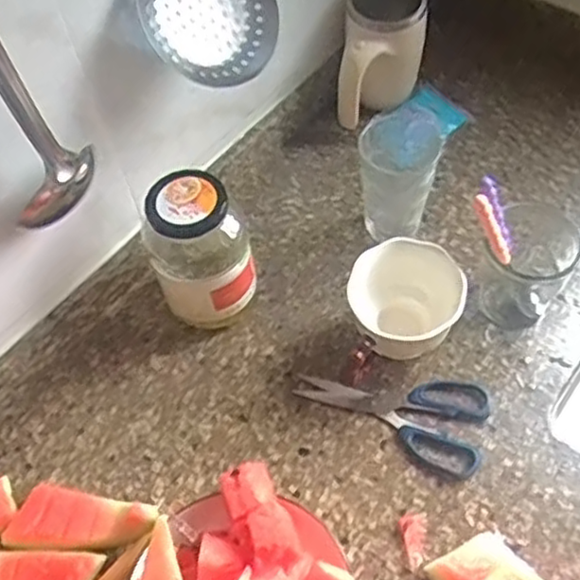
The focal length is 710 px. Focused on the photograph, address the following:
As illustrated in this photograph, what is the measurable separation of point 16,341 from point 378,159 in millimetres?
396

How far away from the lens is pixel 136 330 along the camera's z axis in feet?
2.41

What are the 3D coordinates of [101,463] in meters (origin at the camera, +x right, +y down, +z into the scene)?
(-0.173, 0.159, 0.664)

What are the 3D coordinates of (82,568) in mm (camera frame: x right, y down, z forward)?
(-168, 226, 590)

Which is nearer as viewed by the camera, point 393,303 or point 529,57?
point 393,303

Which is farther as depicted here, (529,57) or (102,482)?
(529,57)

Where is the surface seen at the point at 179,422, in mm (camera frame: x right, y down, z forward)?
(-104, 125, 679)

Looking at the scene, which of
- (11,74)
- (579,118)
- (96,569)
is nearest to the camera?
(11,74)

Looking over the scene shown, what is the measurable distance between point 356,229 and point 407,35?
8.59 inches

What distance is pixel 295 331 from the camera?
2.370ft

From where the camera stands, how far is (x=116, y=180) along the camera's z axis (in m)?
0.67

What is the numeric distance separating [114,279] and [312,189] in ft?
0.81

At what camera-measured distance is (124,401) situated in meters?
0.69

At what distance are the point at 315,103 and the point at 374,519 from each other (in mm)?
479

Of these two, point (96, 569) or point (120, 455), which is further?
point (120, 455)

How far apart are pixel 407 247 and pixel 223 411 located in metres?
0.23

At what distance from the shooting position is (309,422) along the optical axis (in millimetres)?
674

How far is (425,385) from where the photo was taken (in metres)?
0.68

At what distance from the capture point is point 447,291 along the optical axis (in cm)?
67.7

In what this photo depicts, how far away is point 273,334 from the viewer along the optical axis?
722 mm

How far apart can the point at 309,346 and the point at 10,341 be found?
0.28 meters

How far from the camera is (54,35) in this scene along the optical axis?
52.6cm

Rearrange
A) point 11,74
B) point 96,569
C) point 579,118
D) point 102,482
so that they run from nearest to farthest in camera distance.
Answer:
point 11,74 → point 96,569 → point 102,482 → point 579,118
